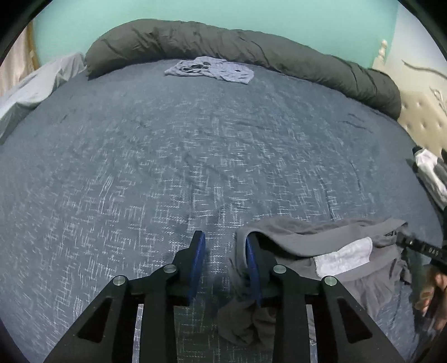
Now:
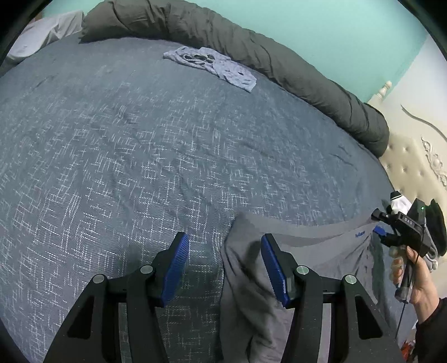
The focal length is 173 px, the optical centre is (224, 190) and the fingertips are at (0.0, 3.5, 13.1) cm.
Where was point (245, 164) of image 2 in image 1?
[242, 137]
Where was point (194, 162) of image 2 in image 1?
[196, 142]
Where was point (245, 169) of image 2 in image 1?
[242, 141]
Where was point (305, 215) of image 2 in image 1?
[307, 170]
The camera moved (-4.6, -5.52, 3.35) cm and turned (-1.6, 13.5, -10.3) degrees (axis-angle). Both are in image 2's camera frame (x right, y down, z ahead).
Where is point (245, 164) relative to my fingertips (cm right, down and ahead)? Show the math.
In image 1: (242, 137)
Lens distortion: small
Without the rotation = (242, 137) rotated by (1.6, -13.5, 10.3) degrees = (211, 132)
Parallax in x = 211 - 245 = -34 px
Pixels from centre = 211 - 224 = -13 px
Depth = (focal length · move right - pixels from centre · move ahead) / parallax = (173 · (-4.6) - (-13) · 3.35) / (-34) = (-795.8 - (-43.55)) / (-34) = -752.25 / (-34) = 22.1 cm
Right of the camera = (x - centre x) · depth / focal length = (245 - 224) · 22.1 / 173 = 2.7 cm
Down from the camera = (y - centre y) · depth / focal length = (164 - 190) · 22.1 / 173 = -3.3 cm
Offset = (right, down, depth) - fingertips = (2.7, -3.3, 22.1) - (0.0, 3.5, 13.1) = (2.7, -6.8, 9.0) cm
Between the fingers? no
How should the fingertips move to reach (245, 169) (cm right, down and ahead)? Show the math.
In image 1: (242, 141)
Lens distortion: small
Without the rotation = (242, 141) rotated by (1.6, -13.5, 10.3) degrees = (210, 136)
Parallax in x = 210 - 245 = -35 px
Pixels from centre = 210 - 224 = -14 px
Depth = (focal length · move right - pixels from centre · move ahead) / parallax = (173 · (-4.6) - (-14) · 3.35) / (-35) = (-795.8 - (-46.9)) / (-35) = -748.9 / (-35) = 21.4 cm
Right of the camera = (x - centre x) · depth / focal length = (245 - 224) · 21.4 / 173 = 2.6 cm
Down from the camera = (y - centre y) · depth / focal length = (169 - 190) · 21.4 / 173 = -2.6 cm
Offset = (right, down, depth) - fingertips = (2.6, -2.6, 21.4) - (0.0, 3.5, 13.1) = (2.6, -6.1, 8.3) cm
Between the fingers? no
